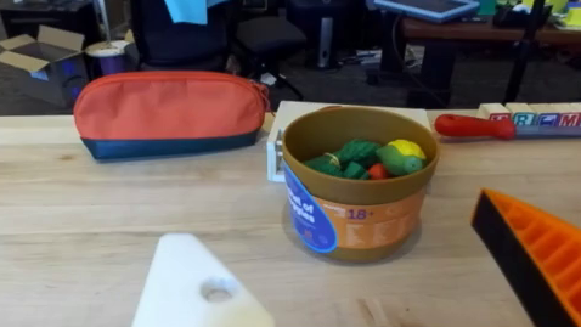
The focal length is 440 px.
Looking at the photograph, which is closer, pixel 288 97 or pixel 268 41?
pixel 268 41

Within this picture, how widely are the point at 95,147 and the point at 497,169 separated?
0.49m

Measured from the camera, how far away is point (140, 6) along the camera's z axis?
1855 mm

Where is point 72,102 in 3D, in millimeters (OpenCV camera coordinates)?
(-1400, -389, 2792)

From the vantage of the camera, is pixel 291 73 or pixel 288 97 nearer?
pixel 288 97

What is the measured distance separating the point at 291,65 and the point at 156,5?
1527 mm

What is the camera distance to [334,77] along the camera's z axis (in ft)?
10.06

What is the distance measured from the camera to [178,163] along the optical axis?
0.56 metres

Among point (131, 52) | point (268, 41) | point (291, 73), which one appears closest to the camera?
point (268, 41)

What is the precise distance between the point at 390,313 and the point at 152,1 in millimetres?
1816

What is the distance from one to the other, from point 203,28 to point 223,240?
70.42 inches

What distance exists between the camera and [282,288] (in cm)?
38.2

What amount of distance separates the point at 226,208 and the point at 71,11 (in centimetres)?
285.9

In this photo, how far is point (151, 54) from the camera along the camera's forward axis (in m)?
1.99

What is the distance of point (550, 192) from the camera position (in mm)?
510

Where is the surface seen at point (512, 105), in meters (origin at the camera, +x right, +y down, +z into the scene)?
(0.311, -0.082, 0.638)

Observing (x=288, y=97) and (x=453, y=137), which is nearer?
(x=453, y=137)

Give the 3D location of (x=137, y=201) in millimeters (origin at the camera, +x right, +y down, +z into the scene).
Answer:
(-171, 42, 487)

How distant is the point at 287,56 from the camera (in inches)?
97.58

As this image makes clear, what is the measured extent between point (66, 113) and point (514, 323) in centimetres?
288.4

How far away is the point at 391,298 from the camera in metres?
0.38

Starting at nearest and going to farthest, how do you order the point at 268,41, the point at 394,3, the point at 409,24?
1. the point at 409,24
2. the point at 394,3
3. the point at 268,41

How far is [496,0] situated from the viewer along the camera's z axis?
1.60 metres
